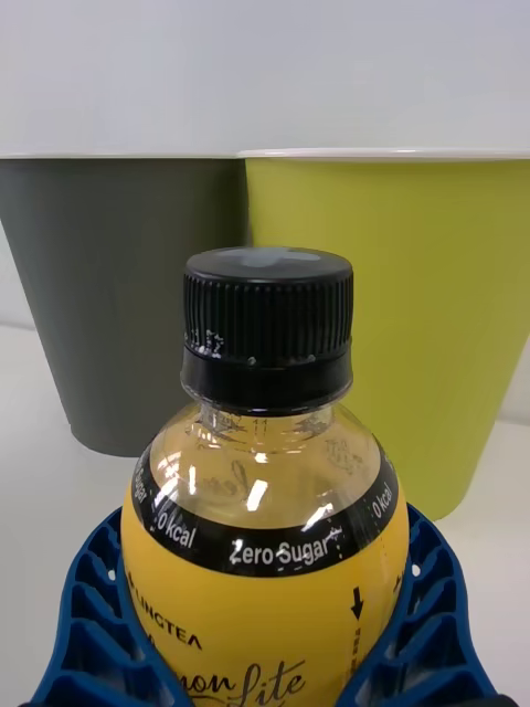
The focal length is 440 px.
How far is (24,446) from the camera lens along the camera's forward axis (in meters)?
0.369

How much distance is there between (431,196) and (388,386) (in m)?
0.099

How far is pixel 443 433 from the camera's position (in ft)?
0.833

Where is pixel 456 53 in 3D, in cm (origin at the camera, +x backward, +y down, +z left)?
(-31.6, -22.3, -14.4)

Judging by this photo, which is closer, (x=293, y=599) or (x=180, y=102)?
(x=293, y=599)

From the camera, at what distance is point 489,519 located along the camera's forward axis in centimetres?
29.5

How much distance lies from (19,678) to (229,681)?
0.183 metres

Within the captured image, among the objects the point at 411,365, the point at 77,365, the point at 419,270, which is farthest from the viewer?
the point at 77,365

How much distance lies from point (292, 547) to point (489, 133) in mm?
362

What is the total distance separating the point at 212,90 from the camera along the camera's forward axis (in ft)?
1.276

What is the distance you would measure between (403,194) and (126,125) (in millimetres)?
357

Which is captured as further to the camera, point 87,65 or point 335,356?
point 87,65

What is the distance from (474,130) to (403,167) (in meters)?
0.206

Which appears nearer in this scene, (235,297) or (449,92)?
(235,297)

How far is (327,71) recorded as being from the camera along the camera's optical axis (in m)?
0.351

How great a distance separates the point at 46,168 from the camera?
24.5 centimetres

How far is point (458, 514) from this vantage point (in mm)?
300

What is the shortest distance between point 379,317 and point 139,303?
15.8 centimetres

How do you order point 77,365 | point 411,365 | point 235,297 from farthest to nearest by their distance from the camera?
point 77,365 → point 411,365 → point 235,297

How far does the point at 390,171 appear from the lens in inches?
7.12

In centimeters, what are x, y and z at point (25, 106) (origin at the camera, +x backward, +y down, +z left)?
(-46.7, -27.3, 25.6)

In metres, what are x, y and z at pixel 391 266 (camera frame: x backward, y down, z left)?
(-0.203, -0.042, -0.061)

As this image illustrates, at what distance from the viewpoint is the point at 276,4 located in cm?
34.5
